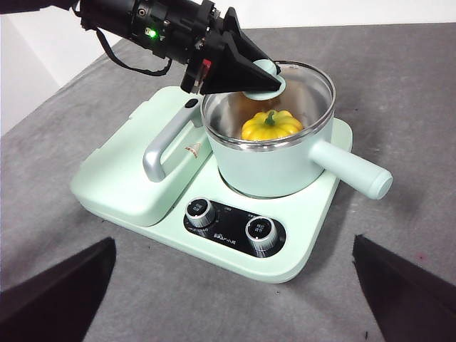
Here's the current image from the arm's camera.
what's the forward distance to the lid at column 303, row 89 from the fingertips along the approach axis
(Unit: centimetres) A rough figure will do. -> Looks like 29 cm.
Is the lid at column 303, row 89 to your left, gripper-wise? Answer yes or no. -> no
